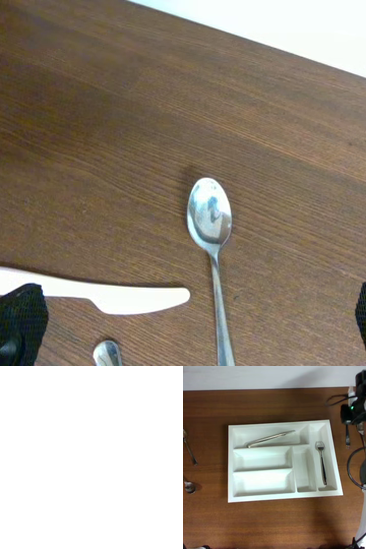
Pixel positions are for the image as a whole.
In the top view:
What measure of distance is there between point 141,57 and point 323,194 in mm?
265

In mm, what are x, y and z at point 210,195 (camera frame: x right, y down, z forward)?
(25, 11, 297)

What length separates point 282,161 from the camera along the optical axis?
34.0 cm

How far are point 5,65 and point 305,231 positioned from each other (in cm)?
38.4

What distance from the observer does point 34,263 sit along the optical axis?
11.66 inches

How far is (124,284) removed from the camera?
287 millimetres

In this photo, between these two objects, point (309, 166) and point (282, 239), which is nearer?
point (282, 239)

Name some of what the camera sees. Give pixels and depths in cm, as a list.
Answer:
- white knife (83, 296): 28.2 cm
- spoon (210, 218): 29.5 cm

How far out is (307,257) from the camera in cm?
29.5

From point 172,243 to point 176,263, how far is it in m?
0.018

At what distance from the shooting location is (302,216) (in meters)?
0.313

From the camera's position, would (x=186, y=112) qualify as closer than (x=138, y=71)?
Yes

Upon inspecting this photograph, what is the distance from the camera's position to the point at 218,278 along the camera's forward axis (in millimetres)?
288

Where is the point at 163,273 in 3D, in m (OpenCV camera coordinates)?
(-0.017, 0.080, 0.291)

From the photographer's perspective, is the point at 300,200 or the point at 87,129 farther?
the point at 87,129

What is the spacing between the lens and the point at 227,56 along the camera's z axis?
405 mm

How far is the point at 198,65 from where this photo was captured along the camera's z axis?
0.399 m

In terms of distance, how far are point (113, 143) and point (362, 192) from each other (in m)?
0.261
